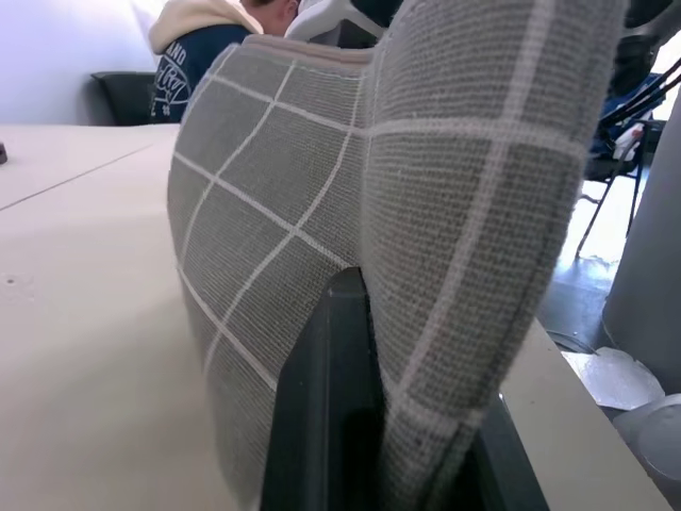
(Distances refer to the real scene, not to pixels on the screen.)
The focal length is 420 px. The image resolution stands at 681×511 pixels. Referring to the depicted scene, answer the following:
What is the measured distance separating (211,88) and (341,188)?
0.088 meters

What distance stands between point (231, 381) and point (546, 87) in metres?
0.093

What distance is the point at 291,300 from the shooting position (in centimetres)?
10.3

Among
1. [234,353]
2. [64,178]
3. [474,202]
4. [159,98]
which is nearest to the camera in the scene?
[474,202]

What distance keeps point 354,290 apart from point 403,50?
43mm

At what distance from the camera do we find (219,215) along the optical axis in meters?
0.132

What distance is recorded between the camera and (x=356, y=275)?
0.084 metres

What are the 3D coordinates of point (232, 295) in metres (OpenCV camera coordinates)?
(-0.029, 0.010, 0.115)

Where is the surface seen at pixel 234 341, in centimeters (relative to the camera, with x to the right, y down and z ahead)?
(-2.7, 2.2, 10.9)

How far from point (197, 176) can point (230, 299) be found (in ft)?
0.185

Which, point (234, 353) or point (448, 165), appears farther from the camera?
point (234, 353)

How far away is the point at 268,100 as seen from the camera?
0.449 feet

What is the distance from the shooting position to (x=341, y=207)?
104 millimetres

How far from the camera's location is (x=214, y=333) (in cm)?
11.6

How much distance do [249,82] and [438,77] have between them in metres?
0.102

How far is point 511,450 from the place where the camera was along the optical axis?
0.191 feet

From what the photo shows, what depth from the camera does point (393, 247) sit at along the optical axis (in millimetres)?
65

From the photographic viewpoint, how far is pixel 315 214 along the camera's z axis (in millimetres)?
109

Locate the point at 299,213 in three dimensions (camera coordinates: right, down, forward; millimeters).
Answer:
(-11, -12, 112)

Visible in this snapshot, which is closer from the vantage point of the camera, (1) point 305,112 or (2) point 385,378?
(2) point 385,378

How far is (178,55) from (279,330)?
0.996 meters

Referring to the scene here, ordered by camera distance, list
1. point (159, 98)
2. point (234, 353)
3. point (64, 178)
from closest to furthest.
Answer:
point (234, 353) < point (64, 178) < point (159, 98)

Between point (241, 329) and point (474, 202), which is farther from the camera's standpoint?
point (241, 329)
